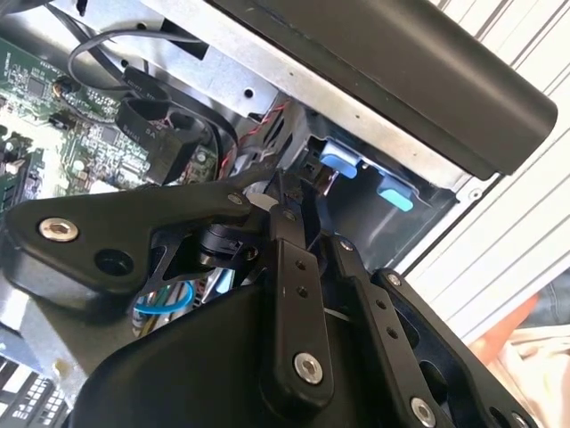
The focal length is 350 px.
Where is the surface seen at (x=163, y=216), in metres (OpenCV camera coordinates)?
(-0.030, 0.001, 0.087)

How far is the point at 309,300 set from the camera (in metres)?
0.08

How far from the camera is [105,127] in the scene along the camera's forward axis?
27.7cm

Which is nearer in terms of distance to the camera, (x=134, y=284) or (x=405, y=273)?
(x=134, y=284)

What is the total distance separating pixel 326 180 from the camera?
0.15m

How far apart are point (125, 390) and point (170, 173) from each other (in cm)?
5.5

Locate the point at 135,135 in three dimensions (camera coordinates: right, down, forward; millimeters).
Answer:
(-41, -22, 98)

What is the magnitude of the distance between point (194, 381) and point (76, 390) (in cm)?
2.1

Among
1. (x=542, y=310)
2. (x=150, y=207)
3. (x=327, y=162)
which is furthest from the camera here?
(x=542, y=310)

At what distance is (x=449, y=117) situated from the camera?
0.12 m

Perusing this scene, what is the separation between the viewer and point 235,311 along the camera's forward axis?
7.8 cm

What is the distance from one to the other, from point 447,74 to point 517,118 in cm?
3.3

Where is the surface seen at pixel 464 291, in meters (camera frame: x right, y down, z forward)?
(0.208, 0.089, 0.404)

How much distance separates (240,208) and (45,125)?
0.830 ft

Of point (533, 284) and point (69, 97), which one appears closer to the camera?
point (69, 97)

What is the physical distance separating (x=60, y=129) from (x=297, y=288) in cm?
28.0

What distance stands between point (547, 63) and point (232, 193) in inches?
11.90

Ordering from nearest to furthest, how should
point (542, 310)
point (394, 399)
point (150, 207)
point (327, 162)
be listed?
point (394, 399) < point (150, 207) < point (327, 162) < point (542, 310)

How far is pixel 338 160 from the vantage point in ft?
0.47

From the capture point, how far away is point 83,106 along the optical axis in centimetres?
26.9

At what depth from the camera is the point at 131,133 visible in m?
0.10

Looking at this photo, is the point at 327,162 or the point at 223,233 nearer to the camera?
the point at 223,233

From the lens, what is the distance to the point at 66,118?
0.27 m
